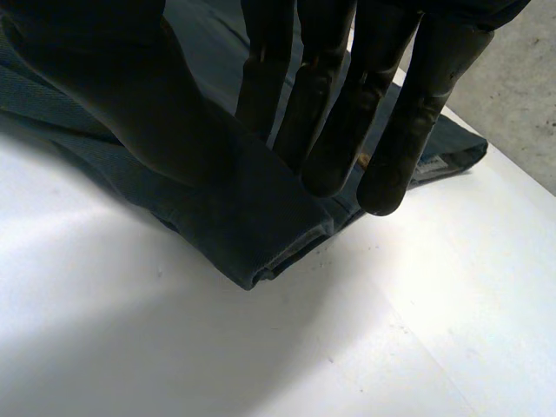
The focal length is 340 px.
### From this vantage point, how far off is the spot at <103, 339> in centimeters?
about 11.2 cm

### Estimate depth: the spot at <156, 263>. In centimeters, please.
about 13.4 cm

### Which of the spot at <481, 217> and the spot at <91, 388> is at the front, depth-wise?
the spot at <91, 388>

### Distance, the spot at <481, 217> to the spot at <373, 274> in centimeters?
about 18.8 cm

### How far is the spot at <156, 263> from the spot at <473, 186> in centimeters?
about 35.2 cm

### Find the depth of the spot at <314, 387>. In centimeters, please.
about 12.9 cm

### Is the spot at <473, 186> more than 78 cm from where the picture was taken?
no

### How far is the spot at <373, 274> from me, looking through this camera in centimeters?
about 18.4 cm

